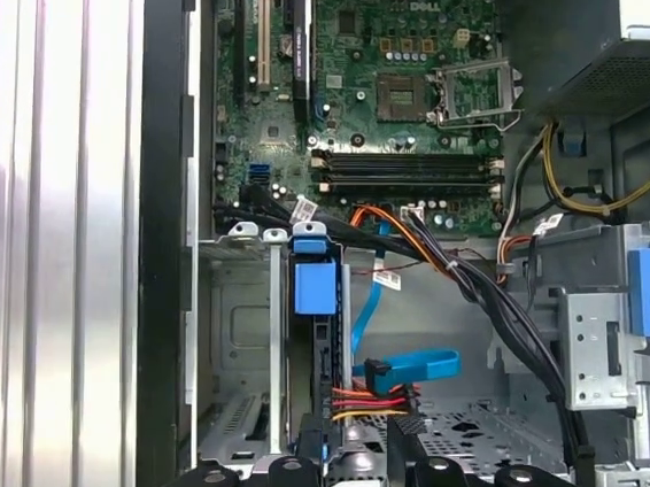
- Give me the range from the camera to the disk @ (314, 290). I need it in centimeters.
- 23.4 centimeters
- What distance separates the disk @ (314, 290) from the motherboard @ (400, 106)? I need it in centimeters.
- 22.3 centimeters
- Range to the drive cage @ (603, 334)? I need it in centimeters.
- 23.5 centimeters
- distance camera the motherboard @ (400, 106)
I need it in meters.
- 0.392 meters
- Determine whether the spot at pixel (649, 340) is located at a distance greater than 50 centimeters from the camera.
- no
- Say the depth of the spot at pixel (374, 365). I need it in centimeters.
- 23.6 centimeters
